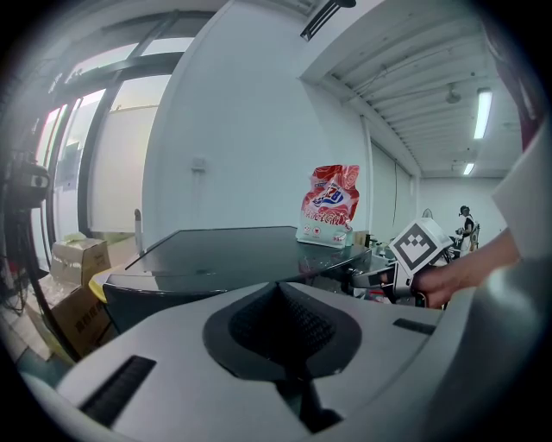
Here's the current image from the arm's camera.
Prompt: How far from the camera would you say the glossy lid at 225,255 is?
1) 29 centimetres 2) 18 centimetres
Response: 1) 29 centimetres

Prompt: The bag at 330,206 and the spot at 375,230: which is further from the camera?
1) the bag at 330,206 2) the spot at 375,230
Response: 2) the spot at 375,230

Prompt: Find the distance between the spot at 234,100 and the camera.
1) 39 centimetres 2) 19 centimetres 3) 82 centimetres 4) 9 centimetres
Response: 3) 82 centimetres

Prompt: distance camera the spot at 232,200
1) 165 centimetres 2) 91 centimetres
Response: 2) 91 centimetres

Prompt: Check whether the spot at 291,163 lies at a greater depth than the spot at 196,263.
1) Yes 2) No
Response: 1) Yes

